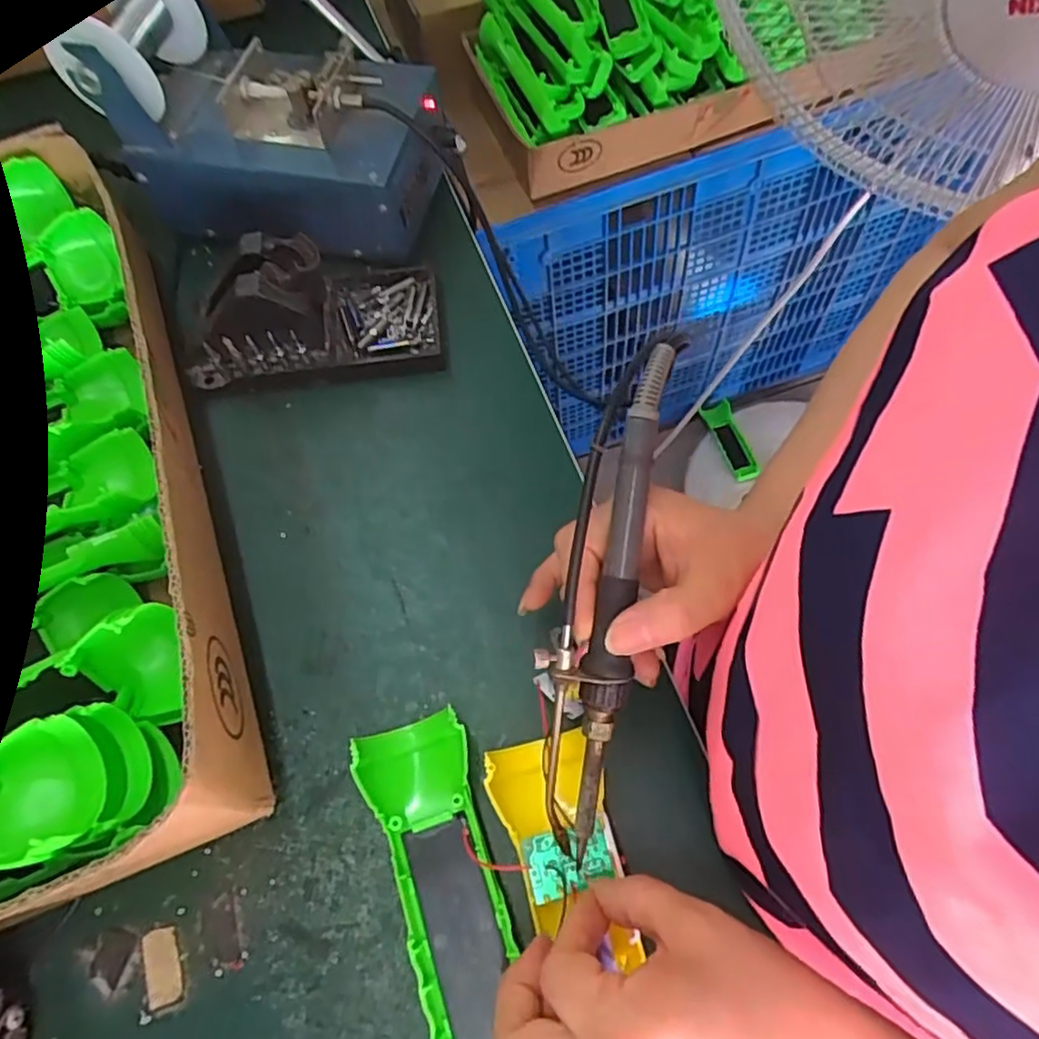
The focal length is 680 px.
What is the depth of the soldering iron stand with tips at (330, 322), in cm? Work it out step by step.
Edges: (187, 355), (441, 327)
Physical size ≈ 15.5 cm
Size in pixels = √((441 - 187)² + (355 - 327)²) = 256 px
Distance = focal length × physical size / size in pixels = 680 × 15.5 / 256 = 41.2 cm
